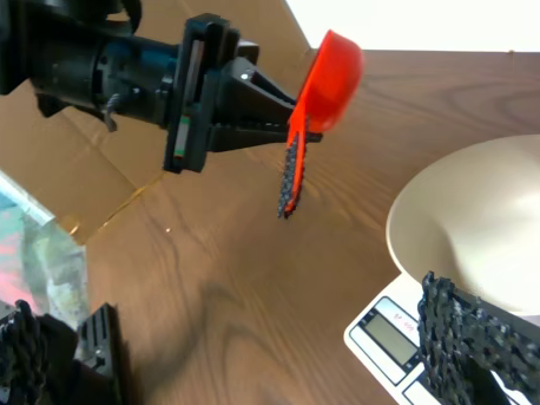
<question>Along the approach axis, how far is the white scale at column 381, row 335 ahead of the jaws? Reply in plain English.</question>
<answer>Moving straight along its axis, the tool tip reaches the level of the white scale at column 381, row 335 after 19.7 centimeters.</answer>
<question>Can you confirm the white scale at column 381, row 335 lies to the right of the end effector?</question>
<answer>Yep</answer>
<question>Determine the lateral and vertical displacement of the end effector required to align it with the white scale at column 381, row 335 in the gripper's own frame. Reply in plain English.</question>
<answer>To line the gripper up with the white scale at column 381, row 335 in its own frame, it should move 15.3 centimeters to the right and 20.1 centimeters down.</answer>
